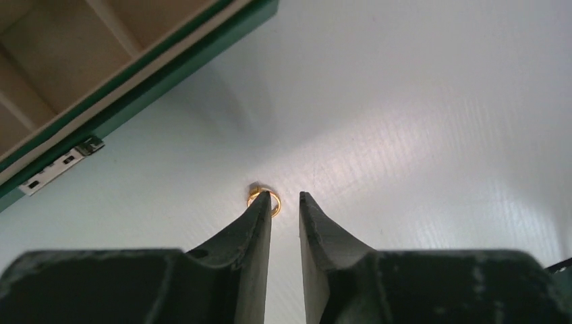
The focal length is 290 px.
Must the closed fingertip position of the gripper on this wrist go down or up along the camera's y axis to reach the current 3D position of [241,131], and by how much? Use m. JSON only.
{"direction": "up", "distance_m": 0.036}

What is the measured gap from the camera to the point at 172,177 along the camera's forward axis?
18.1cm

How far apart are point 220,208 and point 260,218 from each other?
0.092 m

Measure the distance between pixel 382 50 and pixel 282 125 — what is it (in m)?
0.071

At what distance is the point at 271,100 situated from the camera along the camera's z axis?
16.8cm

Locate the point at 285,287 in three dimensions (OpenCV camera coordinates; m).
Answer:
(-0.001, 0.094, 0.219)

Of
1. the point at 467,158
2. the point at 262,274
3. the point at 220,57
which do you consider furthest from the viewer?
the point at 467,158

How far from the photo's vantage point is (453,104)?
0.579ft

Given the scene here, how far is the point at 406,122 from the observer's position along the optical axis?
179 millimetres

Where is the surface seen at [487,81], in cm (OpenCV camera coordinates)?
(12.0, -4.9, 17.3)

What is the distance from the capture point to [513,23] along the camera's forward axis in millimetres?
162

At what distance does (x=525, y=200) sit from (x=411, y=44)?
0.144m

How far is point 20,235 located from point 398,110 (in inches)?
10.04

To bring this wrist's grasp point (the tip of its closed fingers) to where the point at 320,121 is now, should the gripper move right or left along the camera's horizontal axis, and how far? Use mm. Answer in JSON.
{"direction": "right", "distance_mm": 21}

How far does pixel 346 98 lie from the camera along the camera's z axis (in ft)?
0.560

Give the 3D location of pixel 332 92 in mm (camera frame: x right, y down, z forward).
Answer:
(26, -41, 169)

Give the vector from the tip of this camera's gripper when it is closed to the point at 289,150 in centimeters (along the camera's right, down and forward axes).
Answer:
(0.2, -2.6, 3.0)

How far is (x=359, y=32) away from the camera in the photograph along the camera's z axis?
0.158m

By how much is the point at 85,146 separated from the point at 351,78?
0.136 metres

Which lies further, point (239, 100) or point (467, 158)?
point (467, 158)

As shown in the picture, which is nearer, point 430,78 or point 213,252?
point 213,252

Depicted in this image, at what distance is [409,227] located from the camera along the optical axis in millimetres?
207

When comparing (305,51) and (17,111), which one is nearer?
(17,111)

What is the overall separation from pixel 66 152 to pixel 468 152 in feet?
0.722

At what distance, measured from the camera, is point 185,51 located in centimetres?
10.3

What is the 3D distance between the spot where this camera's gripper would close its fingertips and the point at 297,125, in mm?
48

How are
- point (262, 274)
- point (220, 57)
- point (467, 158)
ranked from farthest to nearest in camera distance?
point (467, 158) > point (220, 57) > point (262, 274)
